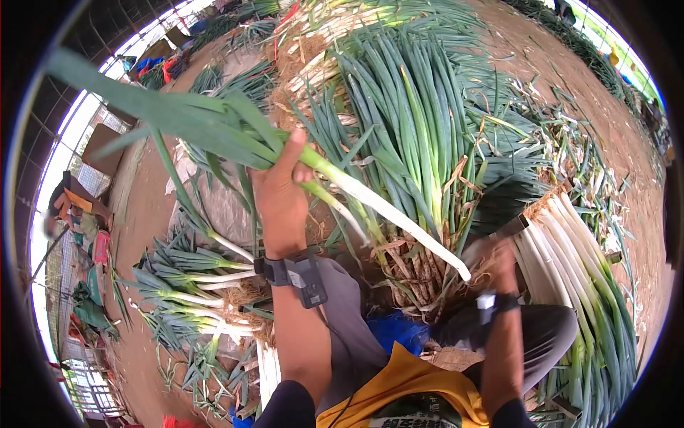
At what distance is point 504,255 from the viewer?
376mm

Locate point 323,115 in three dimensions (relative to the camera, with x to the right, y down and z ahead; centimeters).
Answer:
(-8.0, -36.0, 73.2)

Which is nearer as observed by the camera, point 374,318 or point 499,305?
point 499,305

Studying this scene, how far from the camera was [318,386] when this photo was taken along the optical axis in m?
0.249

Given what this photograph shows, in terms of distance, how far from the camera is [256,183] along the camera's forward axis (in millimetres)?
245

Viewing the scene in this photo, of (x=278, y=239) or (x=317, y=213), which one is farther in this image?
(x=317, y=213)

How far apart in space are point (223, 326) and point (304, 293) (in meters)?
0.757

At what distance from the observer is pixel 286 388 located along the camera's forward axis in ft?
0.730

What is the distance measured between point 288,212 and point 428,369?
43.5 cm

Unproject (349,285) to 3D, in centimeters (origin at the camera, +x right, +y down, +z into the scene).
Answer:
(0.7, 12.3, 37.4)

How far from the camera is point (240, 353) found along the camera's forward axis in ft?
2.500

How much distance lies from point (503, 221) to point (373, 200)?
675 mm

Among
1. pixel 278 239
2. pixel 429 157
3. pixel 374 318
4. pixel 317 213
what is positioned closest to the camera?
pixel 278 239

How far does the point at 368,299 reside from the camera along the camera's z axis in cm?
74.8

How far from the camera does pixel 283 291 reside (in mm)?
262

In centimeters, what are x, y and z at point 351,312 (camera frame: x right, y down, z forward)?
(1.0, 16.1, 33.9)

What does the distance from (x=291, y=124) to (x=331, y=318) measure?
775 mm

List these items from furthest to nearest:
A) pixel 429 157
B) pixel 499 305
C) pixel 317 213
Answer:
1. pixel 317 213
2. pixel 429 157
3. pixel 499 305

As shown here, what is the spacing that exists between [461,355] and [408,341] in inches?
9.39

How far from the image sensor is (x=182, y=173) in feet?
4.095

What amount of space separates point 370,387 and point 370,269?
0.505 metres

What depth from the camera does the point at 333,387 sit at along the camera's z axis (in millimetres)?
310

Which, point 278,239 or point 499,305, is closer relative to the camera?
point 278,239
